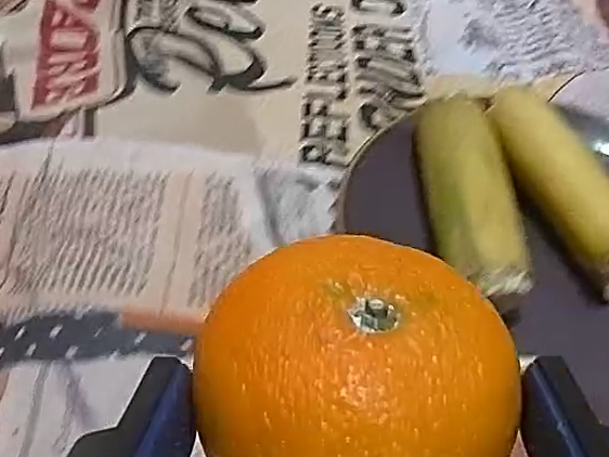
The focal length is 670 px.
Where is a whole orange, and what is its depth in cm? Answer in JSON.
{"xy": [357, 383], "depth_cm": 10.1}
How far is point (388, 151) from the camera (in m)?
0.307
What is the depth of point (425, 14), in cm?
48.3
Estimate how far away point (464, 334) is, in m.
0.110
